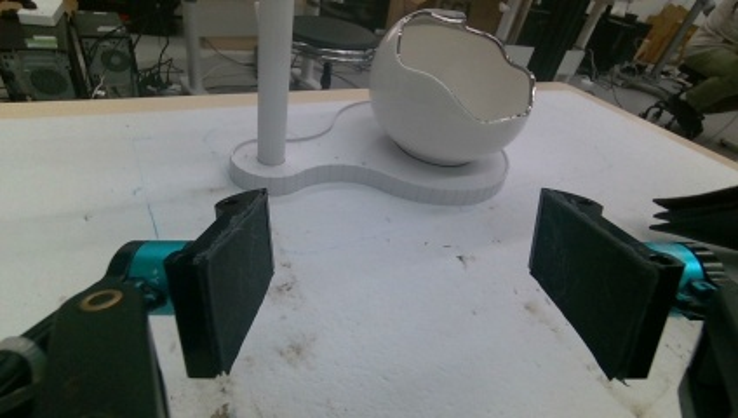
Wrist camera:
**Question:** How far is the point at (413, 385) from me, looking through this camera? Reply in plain English.
**Answer:** Along the camera's viewing axis, the point at (413, 385) is 17.7 cm out.

**Question:** Camera-to-point at (613, 328) range? Reply in plain English.
**Answer:** The depth of the point at (613, 328) is 7.4 cm.

**Question:** How far back from the lens is the point at (70, 53)? Reply in plain English.
**Answer:** The estimated depth of the point at (70, 53) from the camera is 115.7 cm.

**Question:** depth from camera for the point at (275, 211)
Reply in plain English.
**Answer:** The point at (275, 211) appears at a camera distance of 25.7 cm.

**Question:** Which is nearer in depth, the point at (547, 126) or the point at (87, 281)? Reply in plain English.
**Answer:** Of the point at (547, 126) and the point at (87, 281), nearest the camera position is the point at (87, 281).

**Question:** Is the separation between the point at (0, 256) and the camera under 10 cm? Yes or no?
**Answer:** No.

**Question:** Tell me the distance between the point at (87, 281) and the point at (70, 53). Reply in plain English.
**Answer:** The distance from the point at (87, 281) to the point at (70, 53) is 134.8 cm.

